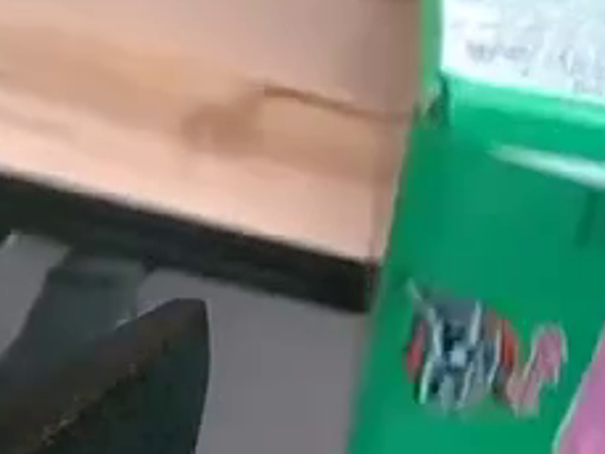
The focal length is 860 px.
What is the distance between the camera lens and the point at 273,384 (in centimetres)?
29.6

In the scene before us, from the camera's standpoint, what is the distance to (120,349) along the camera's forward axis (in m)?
0.09

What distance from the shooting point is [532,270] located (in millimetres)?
108

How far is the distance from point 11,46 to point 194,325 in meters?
0.16

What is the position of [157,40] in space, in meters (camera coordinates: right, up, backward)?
(-0.037, 0.049, -0.230)

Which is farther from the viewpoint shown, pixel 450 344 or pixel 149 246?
pixel 149 246

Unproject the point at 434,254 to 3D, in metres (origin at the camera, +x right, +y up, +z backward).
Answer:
(0.017, -0.003, -0.109)

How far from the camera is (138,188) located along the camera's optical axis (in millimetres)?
257

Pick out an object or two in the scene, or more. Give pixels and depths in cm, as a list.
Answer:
- loose green cereal box [564,212]: 10.3 cm

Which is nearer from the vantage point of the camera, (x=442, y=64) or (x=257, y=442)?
(x=442, y=64)

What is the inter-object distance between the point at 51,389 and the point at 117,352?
10 millimetres

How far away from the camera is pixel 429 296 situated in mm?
113

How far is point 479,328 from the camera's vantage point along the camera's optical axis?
115 mm

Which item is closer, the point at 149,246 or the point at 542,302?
the point at 542,302

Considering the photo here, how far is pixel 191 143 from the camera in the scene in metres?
0.25

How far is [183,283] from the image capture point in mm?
275

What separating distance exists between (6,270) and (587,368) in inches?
8.47

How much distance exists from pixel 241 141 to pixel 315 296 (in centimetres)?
5.7
